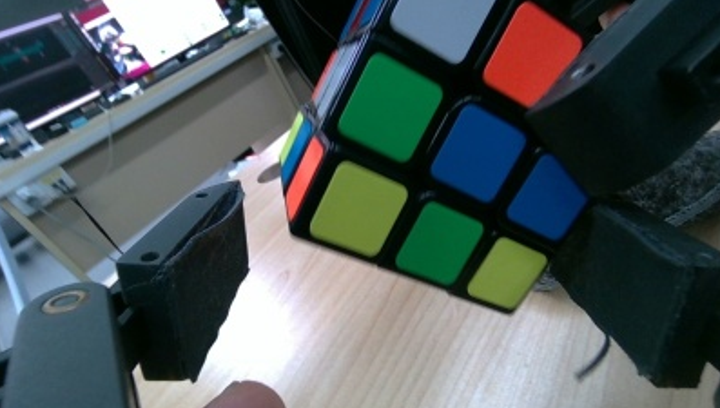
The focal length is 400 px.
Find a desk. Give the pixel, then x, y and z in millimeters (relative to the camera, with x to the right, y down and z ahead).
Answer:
(156, 118), at (-768, -323, 1476)

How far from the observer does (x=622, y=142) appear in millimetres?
71

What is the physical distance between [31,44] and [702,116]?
6.360 ft

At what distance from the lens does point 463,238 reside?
10.0cm

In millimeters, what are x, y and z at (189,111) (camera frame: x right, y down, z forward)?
(-682, -370, 1563)

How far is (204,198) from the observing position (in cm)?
8.8

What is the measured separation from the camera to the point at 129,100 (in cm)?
140.8

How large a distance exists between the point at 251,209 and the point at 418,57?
1.175 feet

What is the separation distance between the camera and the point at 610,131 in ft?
0.234

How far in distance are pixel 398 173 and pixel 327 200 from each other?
0.018 m

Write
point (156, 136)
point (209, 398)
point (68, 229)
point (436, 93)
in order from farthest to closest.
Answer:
point (156, 136) > point (68, 229) > point (209, 398) > point (436, 93)

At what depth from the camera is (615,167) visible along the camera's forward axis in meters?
0.075

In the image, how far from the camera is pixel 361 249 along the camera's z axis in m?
0.098

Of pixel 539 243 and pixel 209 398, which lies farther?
pixel 209 398

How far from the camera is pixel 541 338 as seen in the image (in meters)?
0.179

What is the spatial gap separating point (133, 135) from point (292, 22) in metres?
0.709

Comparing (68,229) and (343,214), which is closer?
(343,214)

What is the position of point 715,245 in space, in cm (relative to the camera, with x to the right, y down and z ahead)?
(16.3, 1.9, 18.0)
